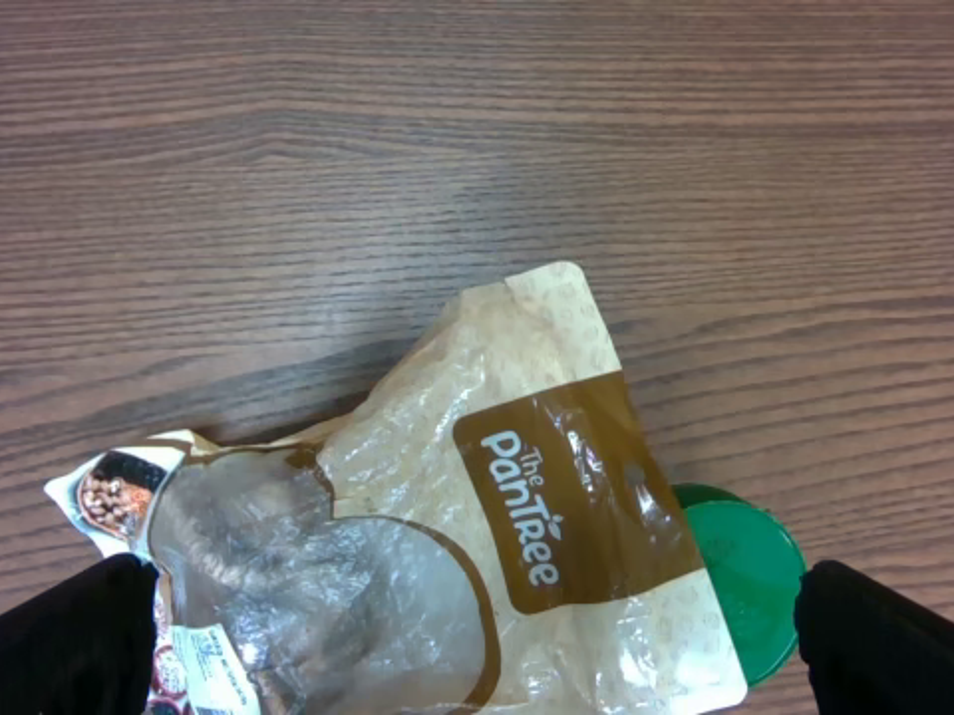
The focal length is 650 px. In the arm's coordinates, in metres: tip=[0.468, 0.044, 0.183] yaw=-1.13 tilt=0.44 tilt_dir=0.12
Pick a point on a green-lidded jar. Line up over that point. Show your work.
Green-lidded jar: at (750, 553)
Spot straight below the gripper: (437, 456)
Error right in the image ≈ 0.101 m
Error up in the image ≈ -0.030 m
Image right, in the arm's axes = (cos(yaw), sin(yaw)) = (cos(-1.13), sin(-1.13)) = (0.427, -0.904)
Image up, in the arm's axes = (-sin(yaw), cos(yaw)) = (0.904, 0.427)
Move = error right · image right + error up · image up = 0.101 · (0.427, -0.904) + (-0.030) · (0.904, 0.427) = (0.016, -0.104) m
Target = tip + move = (0.468, 0.044) + (0.016, -0.104) = (0.484, -0.060) m
Length of the move = √(0.016² + (-0.104)²) = 0.105 m
Lined up already (within 0.02 m)? 0.105 ≥ 0.02, so no
